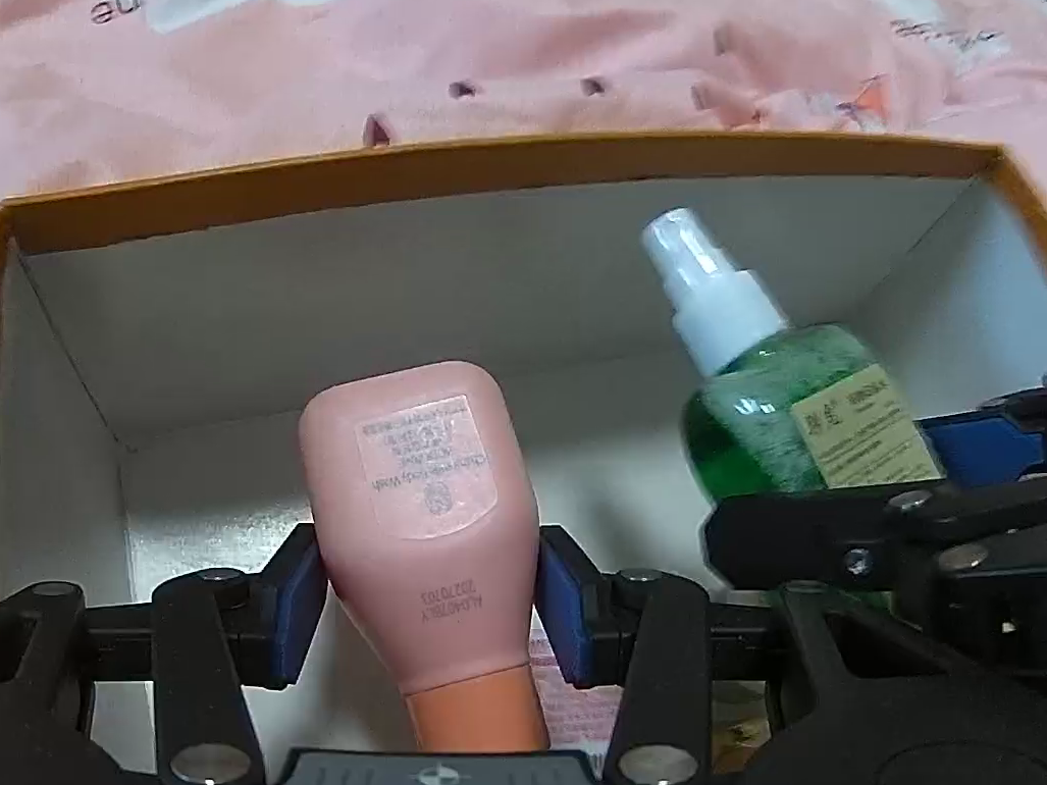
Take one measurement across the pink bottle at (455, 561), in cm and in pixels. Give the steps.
Actual size ≈ 3.7 cm
Edge pixels: (332, 587), (538, 544)
Apparent size = √((538 − 332)² + (587 − 544)²) = 210 px
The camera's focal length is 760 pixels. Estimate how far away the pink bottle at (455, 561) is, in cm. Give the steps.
Depth = focal length × actual size ÷ apparent size = 760 × 3.7 ÷ 210 = 13.4 cm
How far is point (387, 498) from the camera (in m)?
0.131
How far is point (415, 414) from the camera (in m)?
0.139
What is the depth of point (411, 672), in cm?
12.9
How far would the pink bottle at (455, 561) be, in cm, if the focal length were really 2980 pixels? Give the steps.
Depth = focal length × actual size ÷ apparent size = 2980 × 3.7 ÷ 210 = 52.5 cm
